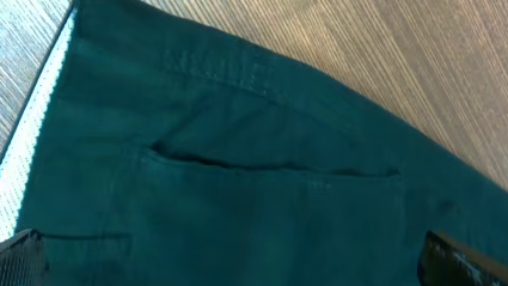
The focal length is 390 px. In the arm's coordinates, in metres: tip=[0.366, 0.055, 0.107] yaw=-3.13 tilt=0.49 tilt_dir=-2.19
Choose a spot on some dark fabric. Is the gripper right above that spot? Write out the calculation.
Dark fabric: pixel (244, 194)
Spot straight below the gripper: (165, 160)
Gap right in the image ≈ 0.047 m
Gap up in the image ≈ -0.023 m
Image right, in the arm's axes = (cos(yaw), sin(yaw)) = (cos(-3.13), sin(-3.13)) = (-1.000, -0.012)
Image up, in the arm's axes = (-sin(yaw), cos(yaw)) = (0.012, -1.000)
Move = gap right × image right + gap up × image up = 0.047 × (-1.000, -0.012) + (-0.023) × (0.012, -1.000) = (-0.047, 0.022) m
Goal = tip + move = (0.366, 0.055) + (-0.047, 0.022) = (0.319, 0.077) m
Distance to move = √((-0.047)² + 0.022²) = 0.052 m
Lined up (within 0.02 m)? 0.052 ≥ 0.02, so no
